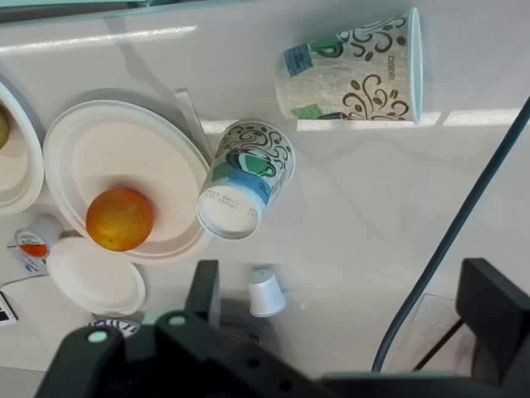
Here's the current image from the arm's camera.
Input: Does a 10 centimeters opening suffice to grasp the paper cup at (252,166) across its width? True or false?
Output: true
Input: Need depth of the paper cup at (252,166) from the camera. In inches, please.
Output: 16.4 inches
